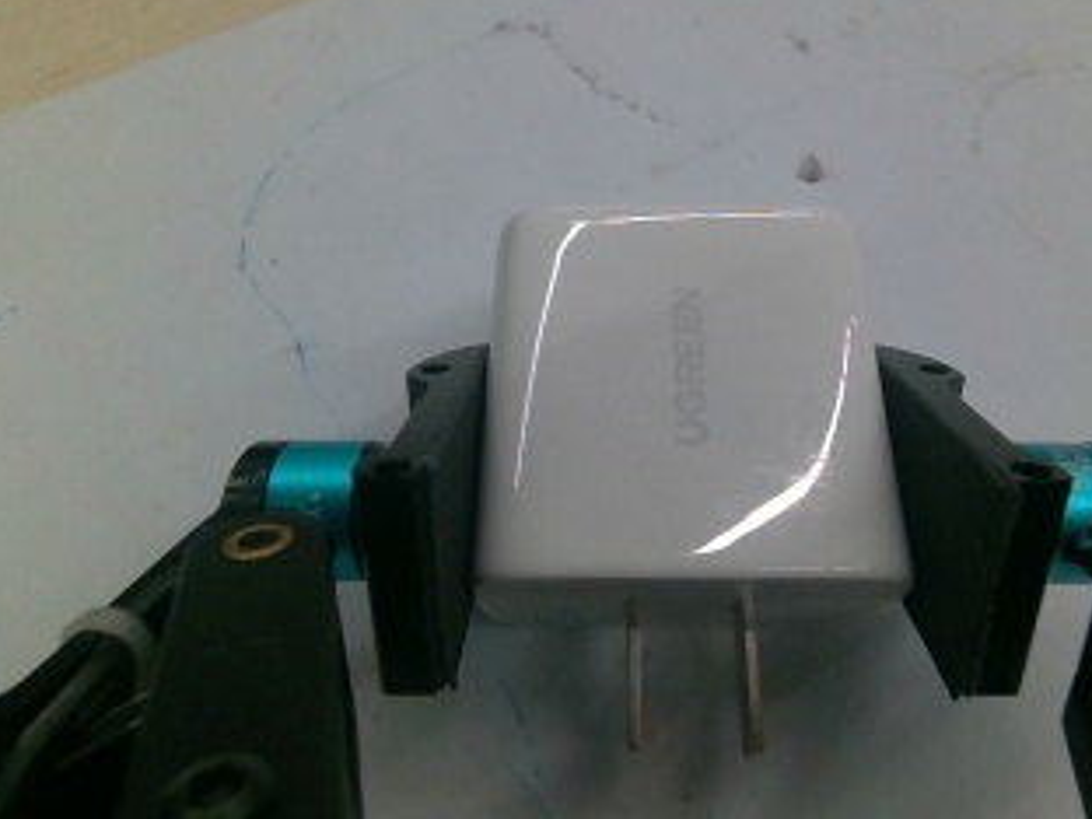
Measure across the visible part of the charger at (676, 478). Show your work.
Real size: about 4.4 cm
Endpoints: (485, 476), (895, 482)
Size in pixels = sqrt((895 - 485)^2 + (482 - 476)^2) = 410 px
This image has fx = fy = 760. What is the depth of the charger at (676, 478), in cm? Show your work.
Distance from the camera = focal length * real size / size in pixels = 760 * 4.4 / 410 = 8.2 cm
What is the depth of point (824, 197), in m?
0.13
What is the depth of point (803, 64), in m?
0.15
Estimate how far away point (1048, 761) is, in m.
0.09
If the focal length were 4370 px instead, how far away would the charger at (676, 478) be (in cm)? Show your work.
Distance from the camera = focal length * real size / size in pixels = 4370 * 4.4 / 410 = 46.9 cm
